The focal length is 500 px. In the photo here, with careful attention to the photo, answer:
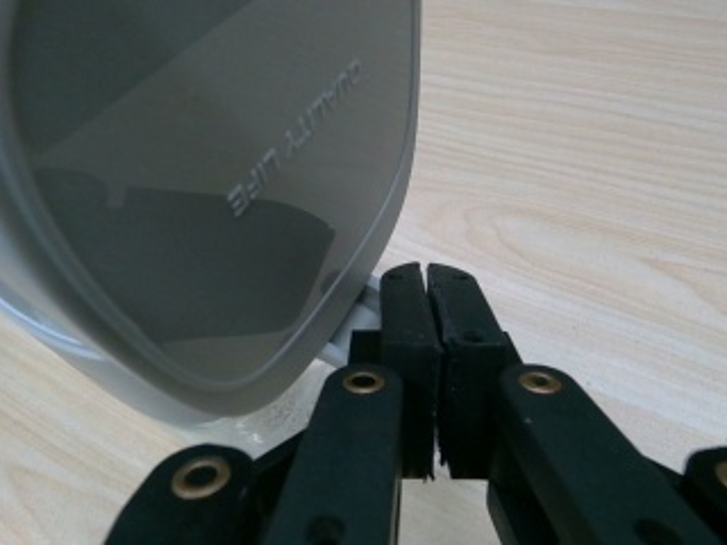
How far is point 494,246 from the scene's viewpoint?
0.23 m

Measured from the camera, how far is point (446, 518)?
0.539 feet

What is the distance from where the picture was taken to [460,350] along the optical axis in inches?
3.04

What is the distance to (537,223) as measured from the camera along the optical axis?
0.23 meters

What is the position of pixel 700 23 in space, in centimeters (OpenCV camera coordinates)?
(22.3, -16.4, 31.5)

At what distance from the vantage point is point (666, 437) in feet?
0.55

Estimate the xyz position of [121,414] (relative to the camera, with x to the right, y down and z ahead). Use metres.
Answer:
(-0.100, 0.059, 0.207)

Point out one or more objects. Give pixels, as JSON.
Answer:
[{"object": "grey lid", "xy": [207, 171]}]

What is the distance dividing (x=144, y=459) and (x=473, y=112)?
9.75 inches

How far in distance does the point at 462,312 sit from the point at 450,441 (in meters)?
0.02

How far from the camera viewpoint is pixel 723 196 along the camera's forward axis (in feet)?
0.75

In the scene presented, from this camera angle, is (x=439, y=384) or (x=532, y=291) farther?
(x=532, y=291)

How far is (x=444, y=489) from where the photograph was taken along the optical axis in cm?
17.0

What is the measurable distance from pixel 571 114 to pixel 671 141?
0.06 m

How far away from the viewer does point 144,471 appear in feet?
0.63

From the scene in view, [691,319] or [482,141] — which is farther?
[482,141]

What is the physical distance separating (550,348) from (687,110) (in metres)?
0.18

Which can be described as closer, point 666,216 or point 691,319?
point 691,319
